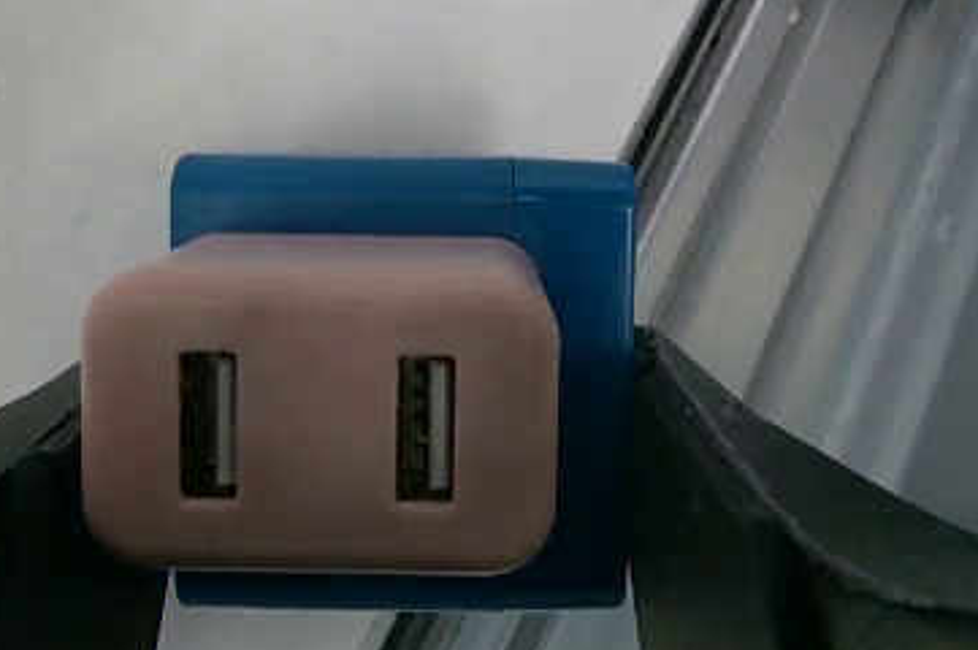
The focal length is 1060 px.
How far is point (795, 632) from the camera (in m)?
0.074
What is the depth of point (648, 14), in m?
0.258
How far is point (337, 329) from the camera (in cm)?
9.0
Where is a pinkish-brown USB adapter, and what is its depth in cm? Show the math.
Location: (307, 399)
Edge pixels: (84, 398), (555, 407)
Span in pixels = √((555 - 84)² + (407 - 398)²) = 471 px
True span ≈ 4.0 cm
Distance = focal length · true span / span in pixels = 1060 · 4.0 / 471 = 9.0 cm
